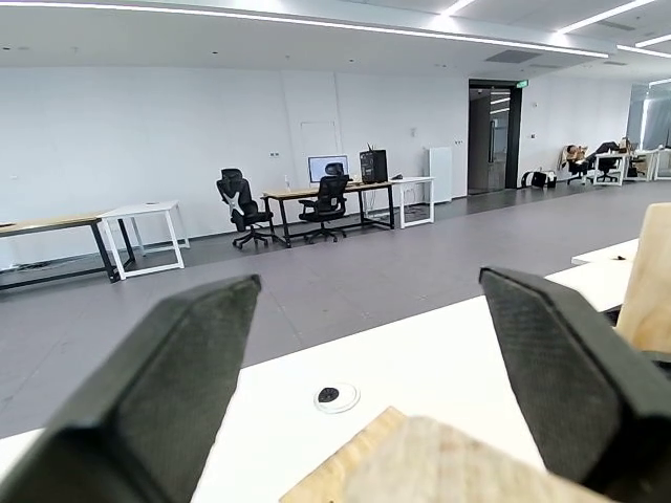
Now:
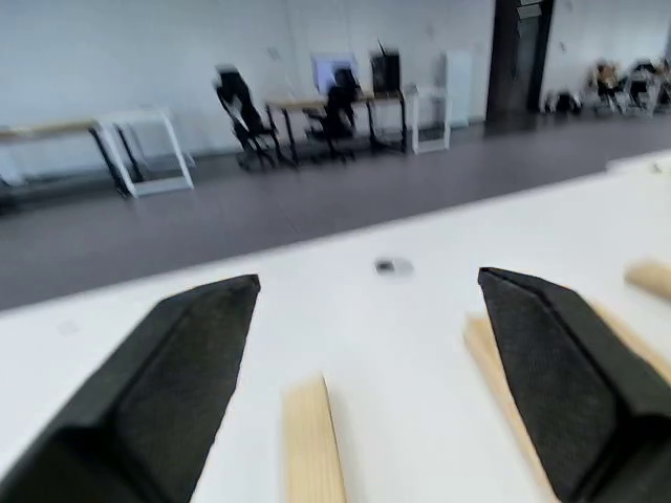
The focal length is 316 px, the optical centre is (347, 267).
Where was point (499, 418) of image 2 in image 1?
out of view
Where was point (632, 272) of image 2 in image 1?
hidden
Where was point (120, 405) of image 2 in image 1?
on the gripper
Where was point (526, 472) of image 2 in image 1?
out of view
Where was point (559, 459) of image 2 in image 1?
on the gripper
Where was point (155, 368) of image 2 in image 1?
on the gripper
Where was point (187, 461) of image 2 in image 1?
on the gripper
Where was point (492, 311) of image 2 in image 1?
on the gripper
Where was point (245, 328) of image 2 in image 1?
on the gripper
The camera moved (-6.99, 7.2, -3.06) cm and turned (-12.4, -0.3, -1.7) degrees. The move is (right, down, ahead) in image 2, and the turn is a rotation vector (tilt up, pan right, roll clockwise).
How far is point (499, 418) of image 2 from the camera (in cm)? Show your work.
Match in image 1: out of view, so can't triangulate
Depth ≈ 25.3 cm
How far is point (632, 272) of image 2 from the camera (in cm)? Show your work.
Match in image 1: hidden, so can't triangulate
Depth ≈ 37.2 cm
